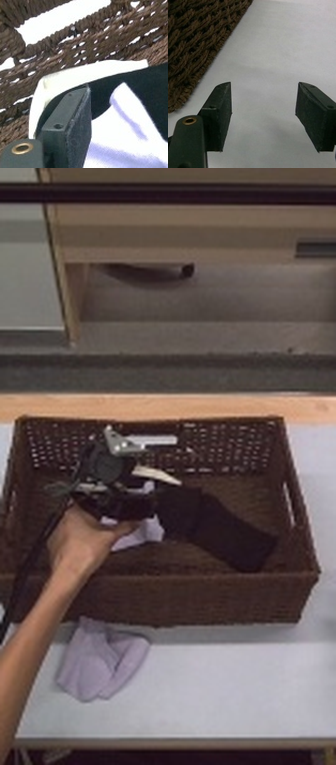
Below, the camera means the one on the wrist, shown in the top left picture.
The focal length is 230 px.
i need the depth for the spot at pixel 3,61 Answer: Around 18.3 centimeters
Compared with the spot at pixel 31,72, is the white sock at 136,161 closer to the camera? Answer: Yes
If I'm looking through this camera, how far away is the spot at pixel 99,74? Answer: Around 20.6 centimeters
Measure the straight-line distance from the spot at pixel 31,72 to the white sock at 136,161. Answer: Around 10.8 centimeters
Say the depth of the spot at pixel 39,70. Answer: Around 19.7 centimeters
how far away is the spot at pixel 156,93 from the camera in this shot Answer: Around 18.0 centimeters
